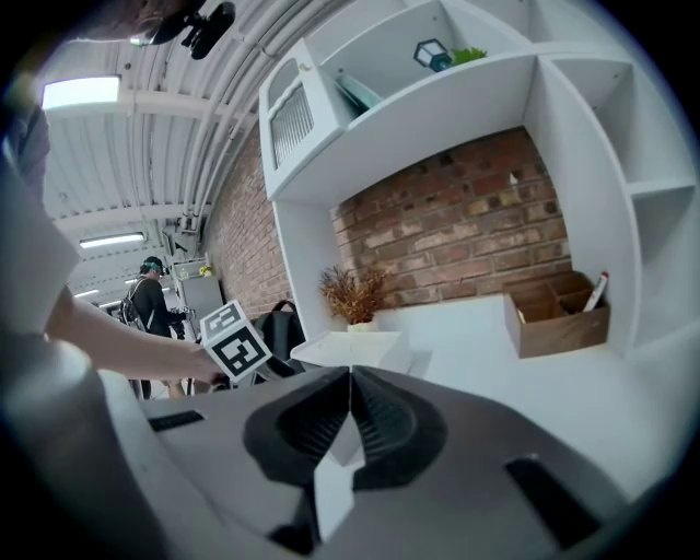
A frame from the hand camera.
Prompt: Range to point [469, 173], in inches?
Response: Around 15.1 inches.

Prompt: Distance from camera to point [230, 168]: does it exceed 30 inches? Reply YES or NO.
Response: YES

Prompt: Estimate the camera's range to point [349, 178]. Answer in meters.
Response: About 0.443 meters.

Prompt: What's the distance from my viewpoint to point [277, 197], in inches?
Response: About 17.1 inches from the camera.

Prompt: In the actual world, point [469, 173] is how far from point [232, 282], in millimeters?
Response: About 2213 millimeters apart.

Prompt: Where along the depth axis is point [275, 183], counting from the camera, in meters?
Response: Depth: 0.398 meters.

